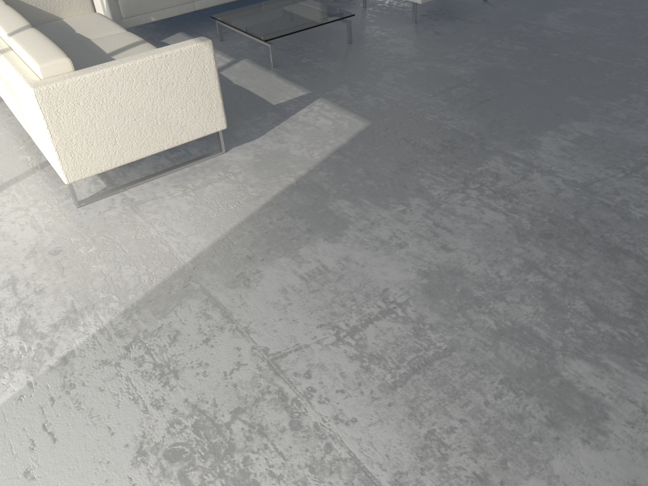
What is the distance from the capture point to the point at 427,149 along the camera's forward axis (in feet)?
9.83

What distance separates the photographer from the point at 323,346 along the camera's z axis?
1.99m

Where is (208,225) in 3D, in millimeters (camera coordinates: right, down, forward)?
(-492, -73, 2592)

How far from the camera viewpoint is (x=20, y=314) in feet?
7.26

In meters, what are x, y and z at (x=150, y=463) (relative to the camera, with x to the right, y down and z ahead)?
(-0.48, 0.61, 1.68)

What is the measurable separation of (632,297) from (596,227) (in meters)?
0.41

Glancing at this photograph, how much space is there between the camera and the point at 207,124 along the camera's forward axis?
9.54ft

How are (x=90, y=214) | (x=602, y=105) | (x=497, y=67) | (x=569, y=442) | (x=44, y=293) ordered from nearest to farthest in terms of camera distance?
(x=569, y=442)
(x=44, y=293)
(x=90, y=214)
(x=602, y=105)
(x=497, y=67)

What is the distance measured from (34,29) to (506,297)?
241 centimetres

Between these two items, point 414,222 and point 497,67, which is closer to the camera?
point 414,222

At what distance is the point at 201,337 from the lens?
206 centimetres

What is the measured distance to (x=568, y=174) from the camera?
2729mm

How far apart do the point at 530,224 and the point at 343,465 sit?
4.28 ft

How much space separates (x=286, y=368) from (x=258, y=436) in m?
0.26

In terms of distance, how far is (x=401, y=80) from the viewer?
146 inches

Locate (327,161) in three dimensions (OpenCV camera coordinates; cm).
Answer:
(2, -40, 297)

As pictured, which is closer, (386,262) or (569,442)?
(569,442)

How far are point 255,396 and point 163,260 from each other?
2.68 feet

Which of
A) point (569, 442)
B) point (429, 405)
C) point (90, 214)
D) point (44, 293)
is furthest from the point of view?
point (90, 214)

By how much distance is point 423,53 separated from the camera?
4.03 meters

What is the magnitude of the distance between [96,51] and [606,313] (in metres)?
2.87

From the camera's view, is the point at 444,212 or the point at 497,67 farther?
the point at 497,67

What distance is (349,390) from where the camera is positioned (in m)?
1.84
